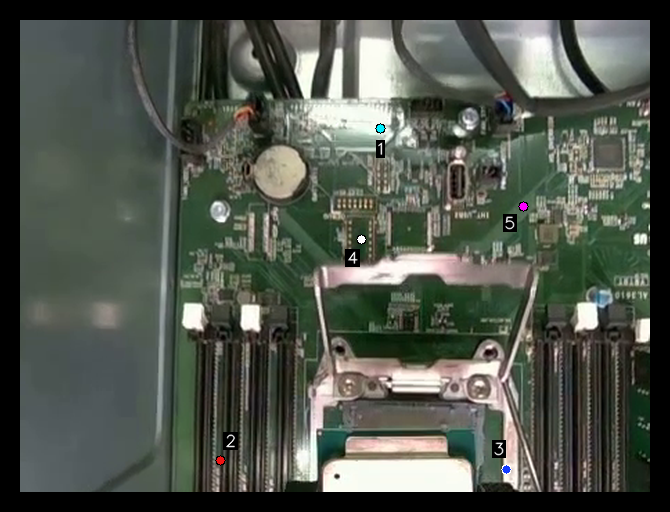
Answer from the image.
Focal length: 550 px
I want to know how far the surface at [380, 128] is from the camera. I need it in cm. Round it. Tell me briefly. Its depth is about 21 cm.
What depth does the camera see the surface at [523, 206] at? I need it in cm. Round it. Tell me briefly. I'd estimate 20 cm.
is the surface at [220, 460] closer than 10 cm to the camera No.
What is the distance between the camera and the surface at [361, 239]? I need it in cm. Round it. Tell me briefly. Looks like 21 cm.
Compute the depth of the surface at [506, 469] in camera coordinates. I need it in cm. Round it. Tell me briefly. 19 cm or so.
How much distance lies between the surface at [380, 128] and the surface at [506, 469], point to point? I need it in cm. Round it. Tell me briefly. roughly 13 cm
